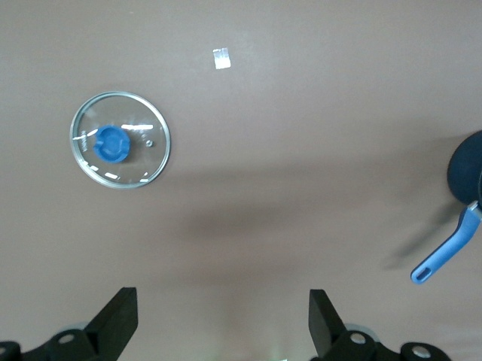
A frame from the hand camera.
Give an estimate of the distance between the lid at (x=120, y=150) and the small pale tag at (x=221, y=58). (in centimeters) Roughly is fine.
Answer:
The distance separating the lid at (x=120, y=150) and the small pale tag at (x=221, y=58) is roughly 23 centimeters.
